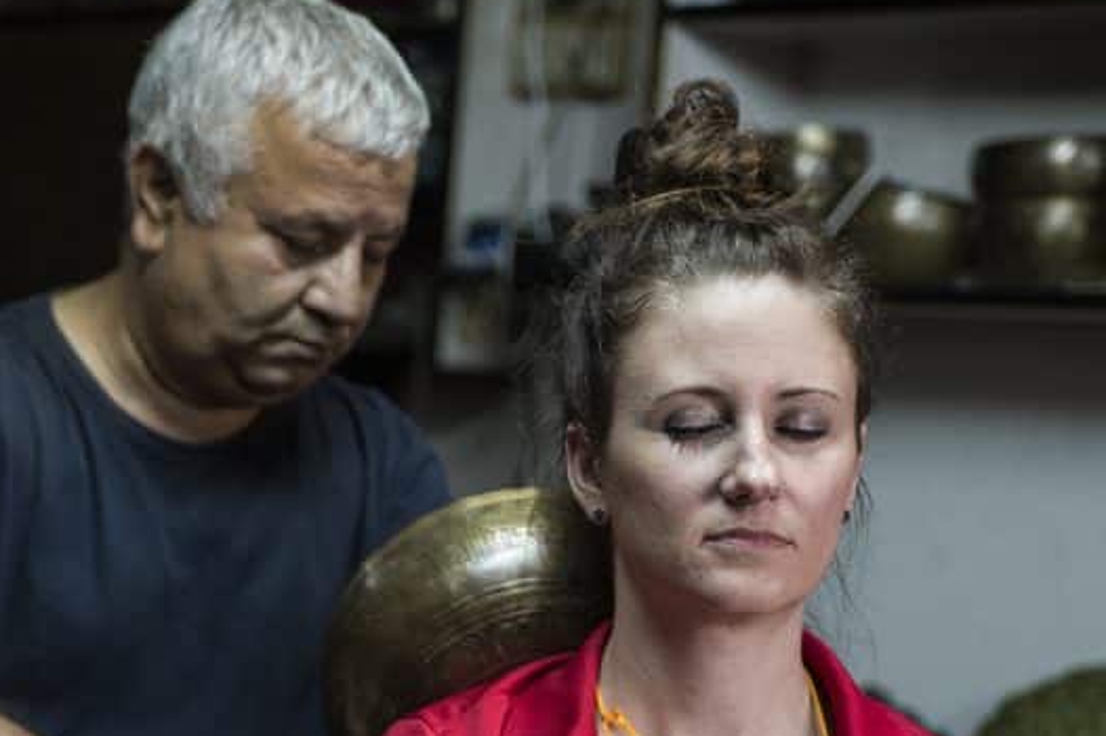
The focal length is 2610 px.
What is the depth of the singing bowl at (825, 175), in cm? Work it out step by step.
Opposite edges: (769, 152), (871, 152)
Actual size ≈ 12.4 cm
Size in the image = 871 - 769 = 102 px
Distance from the camera = focal length * actual size / size in the image = 2610 * 12.4 / 102 = 317.3 cm
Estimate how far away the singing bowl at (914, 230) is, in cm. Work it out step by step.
Opposite edges: (841, 233), (972, 233)
Actual size ≈ 15.5 cm
Size in the image = 972 - 841 = 131 px
Distance from the camera = focal length * actual size / size in the image = 2610 * 15.5 / 131 = 308.8 cm
